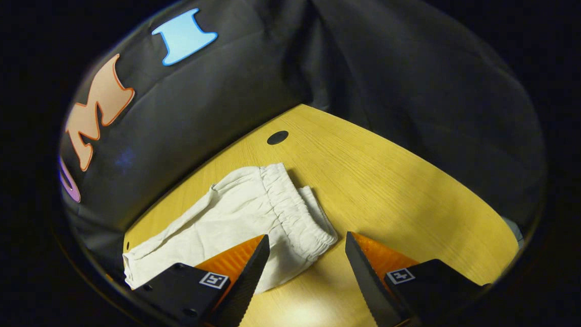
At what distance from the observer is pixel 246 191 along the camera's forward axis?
9.54 inches

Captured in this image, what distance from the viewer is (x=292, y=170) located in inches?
10.75

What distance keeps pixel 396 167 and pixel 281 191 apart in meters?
0.166

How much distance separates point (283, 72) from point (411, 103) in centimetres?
39.7

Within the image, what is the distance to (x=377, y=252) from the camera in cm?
9.1

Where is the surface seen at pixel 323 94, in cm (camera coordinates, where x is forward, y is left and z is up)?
(49.9, -10.7, 26.5)

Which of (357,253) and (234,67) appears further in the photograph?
(234,67)

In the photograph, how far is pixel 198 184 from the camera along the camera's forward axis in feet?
1.223

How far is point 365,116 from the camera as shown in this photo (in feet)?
1.789

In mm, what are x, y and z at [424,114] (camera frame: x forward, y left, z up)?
(335, -383, 171)

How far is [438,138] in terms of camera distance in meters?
0.328

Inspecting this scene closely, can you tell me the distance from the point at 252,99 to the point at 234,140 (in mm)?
151

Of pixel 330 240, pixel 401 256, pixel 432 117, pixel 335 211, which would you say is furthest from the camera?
pixel 432 117

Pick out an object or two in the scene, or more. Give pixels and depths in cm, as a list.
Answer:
- table (394, 175): 18.7 cm
- trousers (222, 222): 23.2 cm

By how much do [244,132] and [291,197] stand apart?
351 millimetres

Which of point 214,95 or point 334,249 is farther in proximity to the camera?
point 214,95

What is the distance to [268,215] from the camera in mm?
197

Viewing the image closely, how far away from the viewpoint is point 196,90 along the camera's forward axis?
0.340 meters
